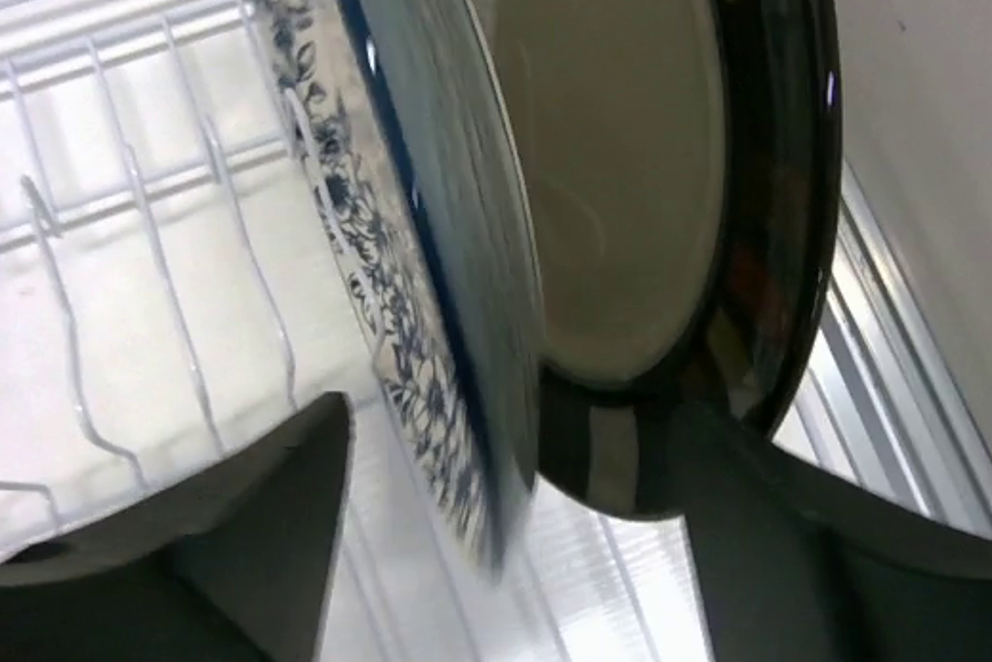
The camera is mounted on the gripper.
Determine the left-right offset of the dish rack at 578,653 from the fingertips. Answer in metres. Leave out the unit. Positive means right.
0.024
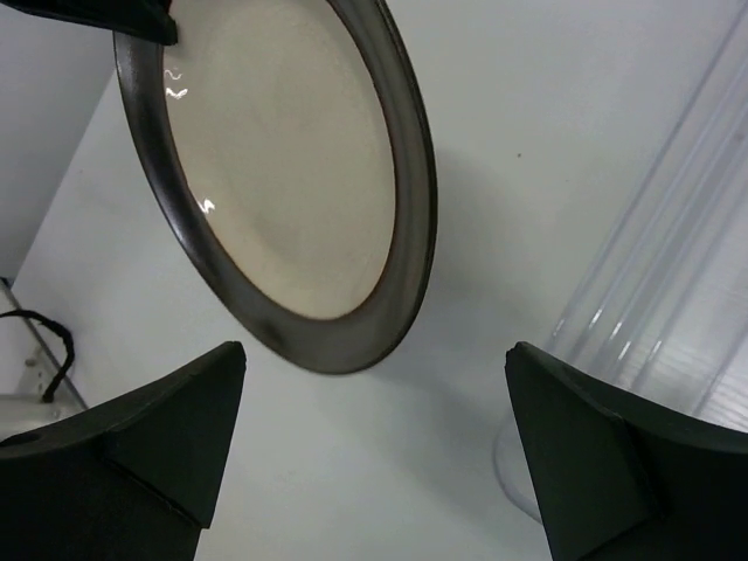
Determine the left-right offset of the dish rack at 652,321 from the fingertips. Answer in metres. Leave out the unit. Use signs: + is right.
0.155
